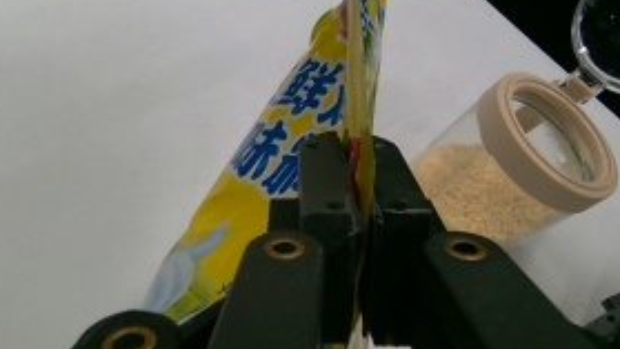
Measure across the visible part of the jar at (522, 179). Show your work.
Physical size ≈ 7.2 cm
Edge pixels: (475, 106), (551, 224)
Size in the image = √((551 - 475)² + (224 - 106)²) = 140 px
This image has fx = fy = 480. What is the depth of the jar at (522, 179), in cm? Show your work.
Distance = focal length · physical size / size in the image = 480 · 7.2 / 140 = 24.7 cm
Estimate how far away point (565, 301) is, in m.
0.321
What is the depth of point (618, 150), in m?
0.462
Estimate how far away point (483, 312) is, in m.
0.060
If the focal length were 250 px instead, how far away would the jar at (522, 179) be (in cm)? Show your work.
Distance = focal length · physical size / size in the image = 250 · 7.2 / 140 = 12.9 cm
